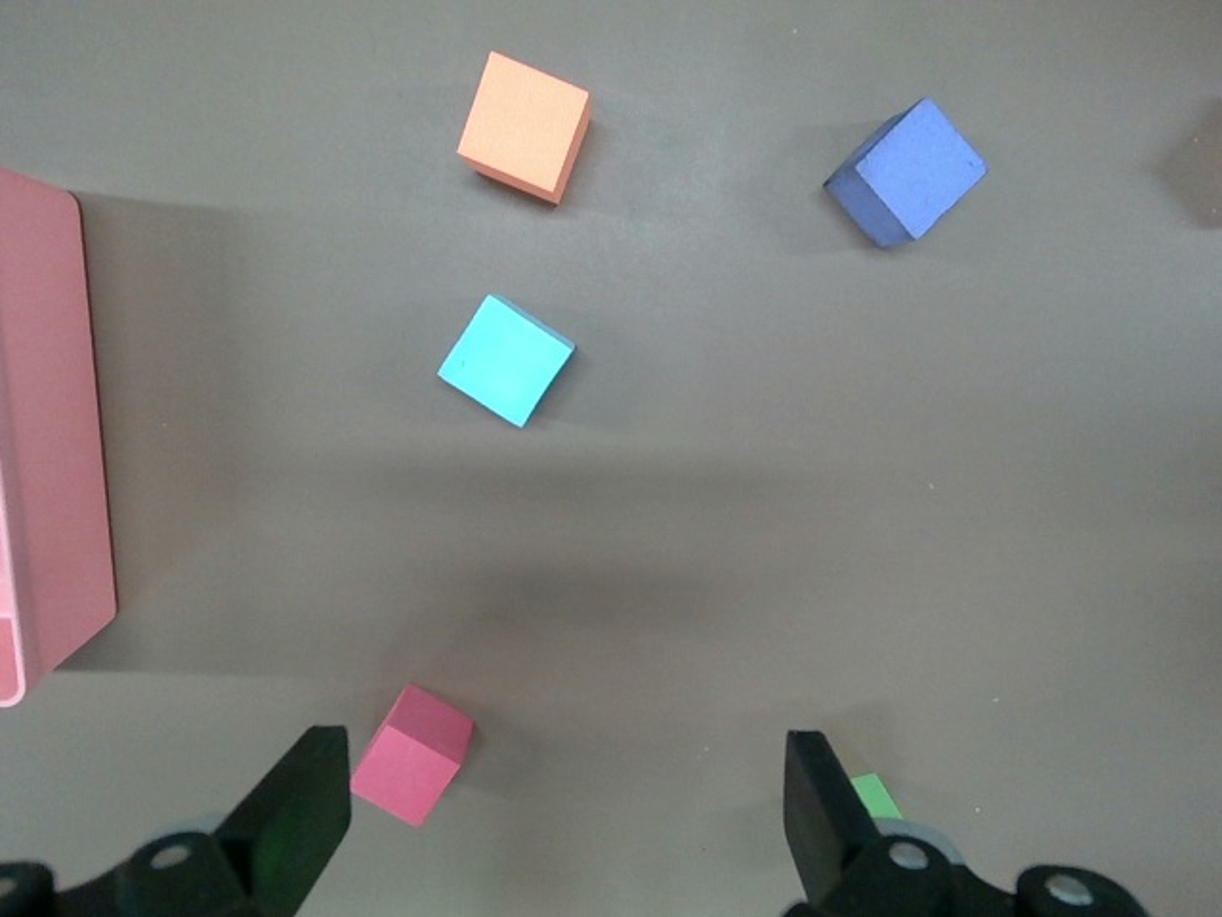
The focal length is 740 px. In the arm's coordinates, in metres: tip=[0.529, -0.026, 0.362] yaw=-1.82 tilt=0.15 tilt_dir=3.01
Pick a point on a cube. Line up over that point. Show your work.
Cube: pixel (527, 119)
Going straight down, the gripper lands at: (592, 433)
Gap right in the image ≈ -0.031 m
Gap up in the image ≈ 0.195 m
Image right, in the arm's axes = (cos(yaw), sin(yaw)) = (cos(-1.82), sin(-1.82)) = (-0.247, -0.969)
Image up, in the arm's axes = (-sin(yaw), cos(yaw)) = (0.969, -0.247)
Move = gap right × image right + gap up × image up = -0.031 × (-0.247, -0.969) + 0.195 × (0.969, -0.247) = (0.197, -0.018) m
Target = tip + move = (0.529, -0.026) + (0.197, -0.018) = (0.726, -0.044) m
Length of the move = √(0.197² + (-0.018)²) = 0.198 m
Lined up before the move (within 0.02 m)? 0.198 ≥ 0.02, so no
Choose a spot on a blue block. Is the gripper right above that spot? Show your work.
Blue block: pixel (913, 167)
Going straight down, the gripper lands at: (592, 433)
Gap right in the image ≈ 0.196 m
Gap up in the image ≈ 0.166 m
Image right, in the arm's axes = (cos(yaw), sin(yaw)) = (cos(-1.82), sin(-1.82)) = (-0.247, -0.969)
Image up, in the arm's axes = (-sin(yaw), cos(yaw)) = (0.969, -0.247)
Move = gap right × image right + gap up × image up = 0.196 × (-0.247, -0.969) + 0.166 × (0.969, -0.247) = (0.112, -0.231) m
Target = tip + move = (0.529, -0.026) + (0.112, -0.231) = (0.641, -0.257) m
Length of the move = √(0.112² + (-0.231)²) = 0.257 m
Lined up (within 0.02 m)? 0.257 ≥ 0.02, so no
